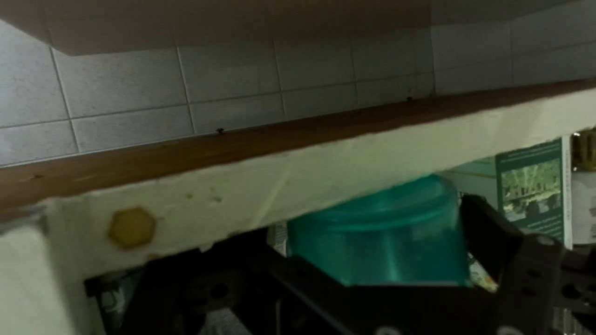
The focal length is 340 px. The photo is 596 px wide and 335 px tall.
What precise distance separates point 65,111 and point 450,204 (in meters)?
0.331

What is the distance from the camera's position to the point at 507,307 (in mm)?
76

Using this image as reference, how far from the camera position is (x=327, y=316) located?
0.244ft

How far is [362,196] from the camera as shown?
0.401ft

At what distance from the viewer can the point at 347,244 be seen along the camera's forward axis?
0.131m

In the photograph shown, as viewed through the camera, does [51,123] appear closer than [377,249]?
No

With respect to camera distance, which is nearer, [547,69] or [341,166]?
[341,166]

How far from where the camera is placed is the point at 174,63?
34.5cm

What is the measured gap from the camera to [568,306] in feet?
0.376

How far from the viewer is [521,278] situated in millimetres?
89

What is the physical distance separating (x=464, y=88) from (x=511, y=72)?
0.206ft

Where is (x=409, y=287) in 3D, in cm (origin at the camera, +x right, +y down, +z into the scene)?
(3.0, 3.3, 9.5)

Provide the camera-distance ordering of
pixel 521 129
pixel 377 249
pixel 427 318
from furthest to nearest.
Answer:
pixel 521 129
pixel 377 249
pixel 427 318

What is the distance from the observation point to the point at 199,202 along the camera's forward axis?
0.318 ft

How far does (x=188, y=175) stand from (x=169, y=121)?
28.1 cm

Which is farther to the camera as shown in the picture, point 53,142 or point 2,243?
point 53,142

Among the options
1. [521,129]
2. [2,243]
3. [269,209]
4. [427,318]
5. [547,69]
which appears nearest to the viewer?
[2,243]

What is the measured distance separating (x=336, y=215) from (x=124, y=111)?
0.282 m

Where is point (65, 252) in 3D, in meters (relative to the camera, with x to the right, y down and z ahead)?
(-0.052, 0.019, 0.076)

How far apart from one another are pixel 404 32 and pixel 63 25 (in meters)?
0.396

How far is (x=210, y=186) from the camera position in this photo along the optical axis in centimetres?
9.8

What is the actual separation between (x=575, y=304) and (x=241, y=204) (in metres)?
0.114

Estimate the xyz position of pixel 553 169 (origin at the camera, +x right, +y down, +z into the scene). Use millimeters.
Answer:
(170, 0, 230)
